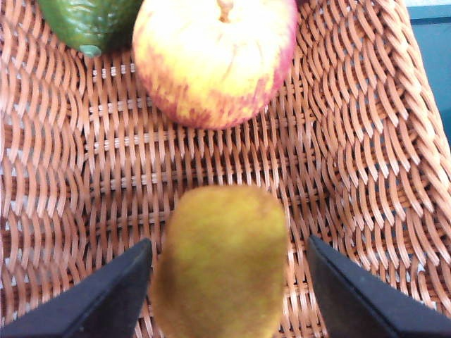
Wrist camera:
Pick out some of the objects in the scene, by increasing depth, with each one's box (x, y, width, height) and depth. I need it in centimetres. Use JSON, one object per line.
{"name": "yellow-green fruit", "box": [151, 186, 137, 152], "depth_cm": 11.7}
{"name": "red and yellow apple", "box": [132, 0, 166, 129], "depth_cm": 12.2}
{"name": "green avocado", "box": [38, 0, 104, 57], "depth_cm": 15.1}
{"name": "brown wicker basket", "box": [0, 0, 451, 337], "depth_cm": 16.4}

